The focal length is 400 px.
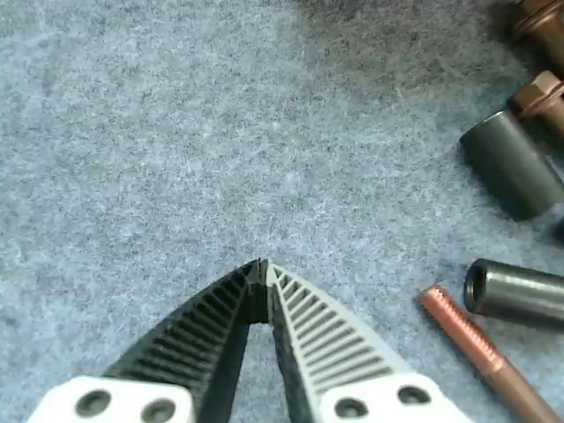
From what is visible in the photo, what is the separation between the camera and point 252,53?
0.468ft

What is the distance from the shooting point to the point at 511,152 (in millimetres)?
118

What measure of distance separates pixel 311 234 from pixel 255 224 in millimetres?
19

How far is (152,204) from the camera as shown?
0.139m

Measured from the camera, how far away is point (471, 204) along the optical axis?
0.430 ft

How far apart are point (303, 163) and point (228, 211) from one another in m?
0.031

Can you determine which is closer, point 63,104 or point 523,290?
point 523,290

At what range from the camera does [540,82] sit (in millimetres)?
121

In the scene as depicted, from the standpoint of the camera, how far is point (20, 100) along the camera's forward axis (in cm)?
14.7

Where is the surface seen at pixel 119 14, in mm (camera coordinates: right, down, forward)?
(-58, -71, 149)

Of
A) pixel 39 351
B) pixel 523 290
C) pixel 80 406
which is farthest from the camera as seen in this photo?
pixel 39 351

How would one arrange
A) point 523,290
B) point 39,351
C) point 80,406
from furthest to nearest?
1. point 39,351
2. point 523,290
3. point 80,406

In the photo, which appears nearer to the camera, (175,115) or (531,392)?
(531,392)

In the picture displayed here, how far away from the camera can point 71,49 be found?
0.487 feet

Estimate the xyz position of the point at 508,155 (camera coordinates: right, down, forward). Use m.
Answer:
(0.069, -0.015, 0.119)

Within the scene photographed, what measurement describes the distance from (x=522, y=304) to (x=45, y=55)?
18.1cm

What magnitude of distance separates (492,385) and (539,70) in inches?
4.08

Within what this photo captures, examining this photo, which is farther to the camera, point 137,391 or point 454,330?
point 454,330

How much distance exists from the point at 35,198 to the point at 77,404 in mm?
98

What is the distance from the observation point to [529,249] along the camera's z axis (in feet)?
0.421

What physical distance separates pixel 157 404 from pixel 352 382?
0.037 m

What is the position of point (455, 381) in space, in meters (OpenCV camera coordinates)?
(0.056, 0.055, 0.125)

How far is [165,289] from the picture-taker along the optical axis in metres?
0.135
